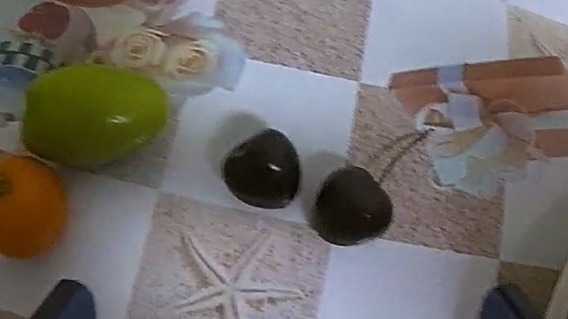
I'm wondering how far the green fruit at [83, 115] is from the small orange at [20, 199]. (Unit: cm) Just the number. 3.6
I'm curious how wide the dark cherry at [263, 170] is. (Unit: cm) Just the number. 2.5
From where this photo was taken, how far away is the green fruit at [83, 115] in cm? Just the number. 15.8
